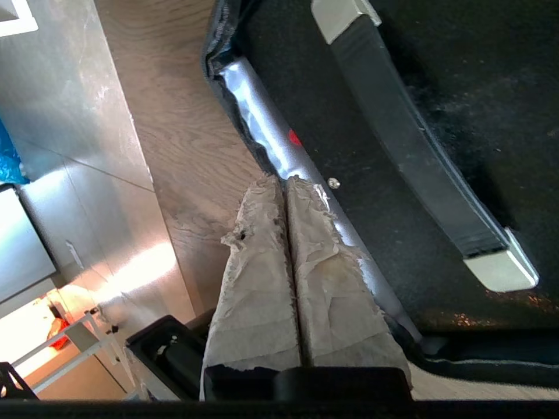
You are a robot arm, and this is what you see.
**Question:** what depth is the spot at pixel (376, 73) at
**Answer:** approx. 19.4 centimeters

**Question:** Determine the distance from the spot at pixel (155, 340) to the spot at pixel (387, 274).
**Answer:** approx. 39.4 centimeters

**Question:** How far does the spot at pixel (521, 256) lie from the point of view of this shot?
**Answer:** approx. 19.9 centimeters

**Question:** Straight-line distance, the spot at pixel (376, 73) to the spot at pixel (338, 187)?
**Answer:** approx. 8.8 centimeters

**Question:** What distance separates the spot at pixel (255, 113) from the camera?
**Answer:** approx. 27.0 centimeters

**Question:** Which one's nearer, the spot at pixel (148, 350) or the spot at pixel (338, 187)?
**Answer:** the spot at pixel (338, 187)

